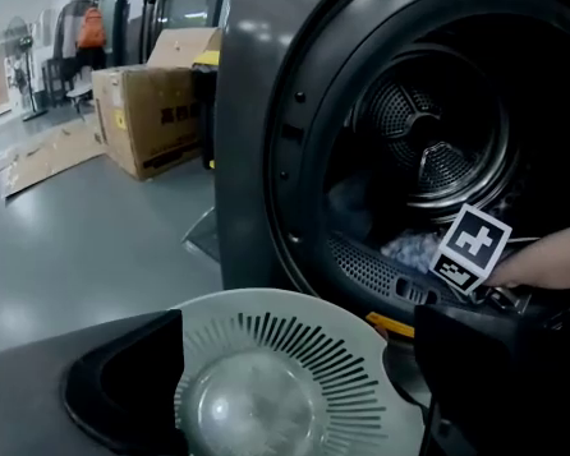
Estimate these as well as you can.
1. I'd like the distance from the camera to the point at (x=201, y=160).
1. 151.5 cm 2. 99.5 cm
2
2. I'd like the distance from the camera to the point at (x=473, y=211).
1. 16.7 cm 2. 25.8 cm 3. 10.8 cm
1
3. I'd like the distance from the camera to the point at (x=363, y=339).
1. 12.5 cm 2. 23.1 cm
2
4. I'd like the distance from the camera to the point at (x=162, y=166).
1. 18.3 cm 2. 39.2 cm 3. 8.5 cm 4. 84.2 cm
4
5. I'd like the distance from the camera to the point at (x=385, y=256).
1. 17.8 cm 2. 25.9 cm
2
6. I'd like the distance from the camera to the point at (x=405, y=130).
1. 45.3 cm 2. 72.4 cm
1
